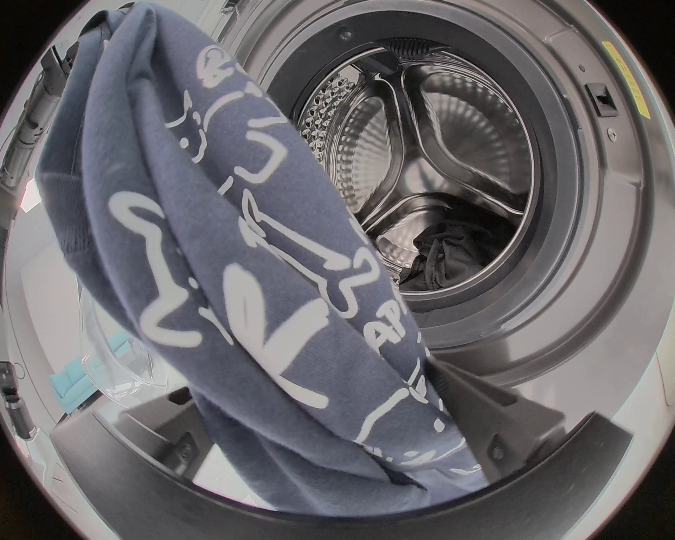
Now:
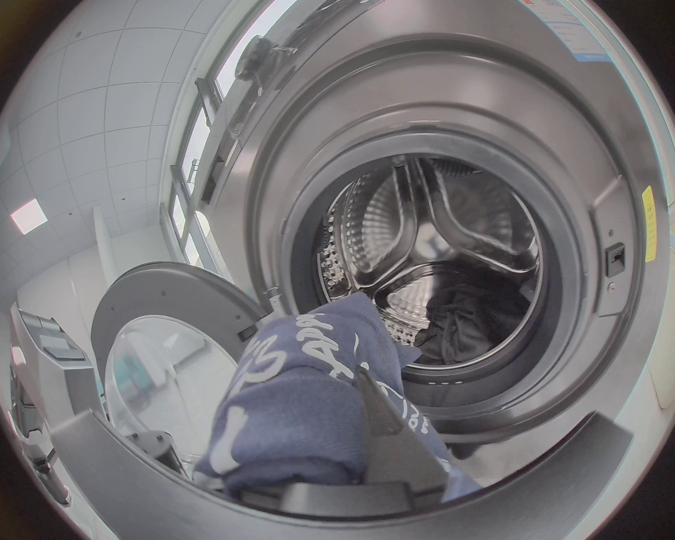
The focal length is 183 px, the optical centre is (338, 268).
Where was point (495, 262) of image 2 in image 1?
[492, 199]
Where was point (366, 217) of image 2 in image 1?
[358, 150]
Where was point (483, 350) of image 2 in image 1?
[473, 272]
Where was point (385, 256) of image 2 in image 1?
[374, 192]
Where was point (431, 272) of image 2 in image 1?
[421, 207]
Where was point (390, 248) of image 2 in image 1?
[378, 183]
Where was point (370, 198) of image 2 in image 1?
[360, 133]
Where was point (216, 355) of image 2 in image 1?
hidden
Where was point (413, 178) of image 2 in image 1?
[402, 109]
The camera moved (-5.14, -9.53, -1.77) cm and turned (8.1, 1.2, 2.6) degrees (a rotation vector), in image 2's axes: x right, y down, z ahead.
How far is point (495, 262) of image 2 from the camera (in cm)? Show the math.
Match in image 1: (492, 199)
Lens distortion: too large to triangulate
Depth by eye ≈ 32.1 cm
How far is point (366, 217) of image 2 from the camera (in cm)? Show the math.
Match in image 1: (358, 150)
Lens distortion: too large to triangulate
Depth by eye ≈ 46.8 cm
